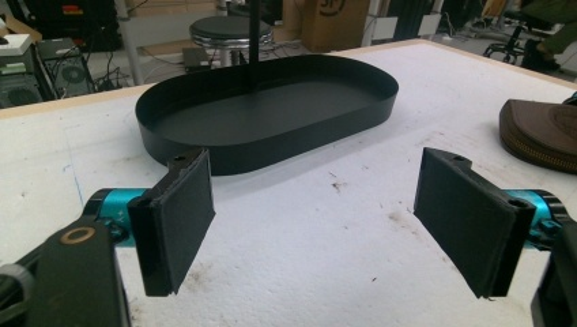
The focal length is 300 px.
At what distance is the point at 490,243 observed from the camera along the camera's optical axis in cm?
7.2

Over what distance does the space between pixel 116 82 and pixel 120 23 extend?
40.3 centimetres

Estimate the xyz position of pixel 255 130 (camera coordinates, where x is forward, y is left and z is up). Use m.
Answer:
(0.306, 0.035, 0.035)

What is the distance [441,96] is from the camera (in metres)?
0.409

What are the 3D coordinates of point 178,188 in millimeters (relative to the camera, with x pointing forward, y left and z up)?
(79, 29, -7)

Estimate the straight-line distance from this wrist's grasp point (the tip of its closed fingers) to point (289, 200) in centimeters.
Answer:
11.6

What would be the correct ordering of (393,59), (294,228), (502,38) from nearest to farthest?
(294,228) < (393,59) < (502,38)

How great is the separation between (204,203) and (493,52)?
3549mm

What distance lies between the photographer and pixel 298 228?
0.206 meters

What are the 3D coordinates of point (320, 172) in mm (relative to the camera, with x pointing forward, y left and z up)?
(257, -27, -8)

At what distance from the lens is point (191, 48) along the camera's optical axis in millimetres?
2387

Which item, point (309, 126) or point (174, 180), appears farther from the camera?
point (309, 126)

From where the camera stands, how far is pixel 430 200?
0.099m

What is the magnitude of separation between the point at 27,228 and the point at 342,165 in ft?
0.772

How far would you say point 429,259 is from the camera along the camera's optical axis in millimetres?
191

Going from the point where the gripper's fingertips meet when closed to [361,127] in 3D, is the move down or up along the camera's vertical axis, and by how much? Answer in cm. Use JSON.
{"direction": "up", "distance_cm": 4.6}

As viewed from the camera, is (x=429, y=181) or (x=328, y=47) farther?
(x=328, y=47)

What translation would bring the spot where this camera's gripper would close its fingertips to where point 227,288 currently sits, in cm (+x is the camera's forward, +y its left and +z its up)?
(5.4, 4.4, -6.3)

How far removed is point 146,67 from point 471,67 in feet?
7.135

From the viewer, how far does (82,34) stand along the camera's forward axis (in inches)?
87.45

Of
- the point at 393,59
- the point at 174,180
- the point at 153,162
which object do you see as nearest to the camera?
the point at 174,180

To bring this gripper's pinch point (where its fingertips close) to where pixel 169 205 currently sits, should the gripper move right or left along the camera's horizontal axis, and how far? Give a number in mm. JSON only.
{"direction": "left", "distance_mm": 39}

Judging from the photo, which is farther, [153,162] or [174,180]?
[153,162]

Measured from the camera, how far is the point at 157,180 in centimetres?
23.6

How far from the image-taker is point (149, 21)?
157.1 centimetres

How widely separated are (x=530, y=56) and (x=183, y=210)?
3.391 m

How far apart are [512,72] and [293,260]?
555mm
